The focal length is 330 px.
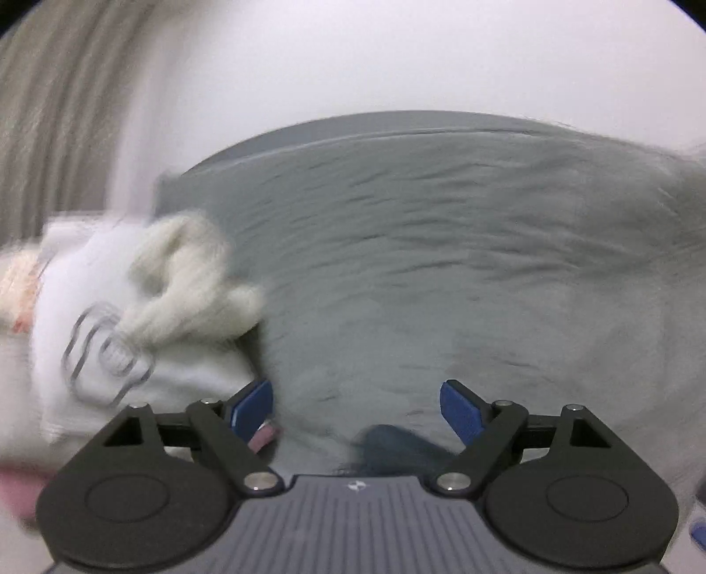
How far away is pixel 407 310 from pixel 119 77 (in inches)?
99.73

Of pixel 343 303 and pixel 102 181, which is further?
pixel 102 181

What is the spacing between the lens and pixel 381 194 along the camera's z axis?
55.3cm

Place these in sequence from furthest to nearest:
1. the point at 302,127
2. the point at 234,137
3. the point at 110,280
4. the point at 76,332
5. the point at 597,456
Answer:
the point at 234,137, the point at 302,127, the point at 110,280, the point at 76,332, the point at 597,456

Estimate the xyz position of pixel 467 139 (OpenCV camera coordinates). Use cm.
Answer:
(18.6, -28.0, 47.4)

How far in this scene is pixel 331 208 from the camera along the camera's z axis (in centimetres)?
60.9

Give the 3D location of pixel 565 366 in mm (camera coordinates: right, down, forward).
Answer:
(268, 74, 353)

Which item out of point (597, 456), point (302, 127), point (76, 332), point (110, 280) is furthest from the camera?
point (302, 127)

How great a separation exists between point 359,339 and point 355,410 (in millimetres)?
113

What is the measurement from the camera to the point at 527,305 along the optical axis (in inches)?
15.57

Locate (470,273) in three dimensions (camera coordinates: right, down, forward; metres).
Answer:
(0.164, -0.050, 0.448)

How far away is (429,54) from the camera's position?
1.908ft

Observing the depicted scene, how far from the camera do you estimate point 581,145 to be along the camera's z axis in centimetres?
36.1

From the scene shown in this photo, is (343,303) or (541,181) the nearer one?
(541,181)

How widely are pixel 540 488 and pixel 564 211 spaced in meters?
0.443

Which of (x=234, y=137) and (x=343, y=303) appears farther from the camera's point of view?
(x=234, y=137)

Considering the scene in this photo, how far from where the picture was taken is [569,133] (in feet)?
1.251

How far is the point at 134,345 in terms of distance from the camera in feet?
1.350

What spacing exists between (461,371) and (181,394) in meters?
0.413

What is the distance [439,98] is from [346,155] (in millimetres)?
238

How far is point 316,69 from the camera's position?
0.764m

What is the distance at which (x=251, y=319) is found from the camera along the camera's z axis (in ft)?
1.927

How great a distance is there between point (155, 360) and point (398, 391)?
14.48 inches
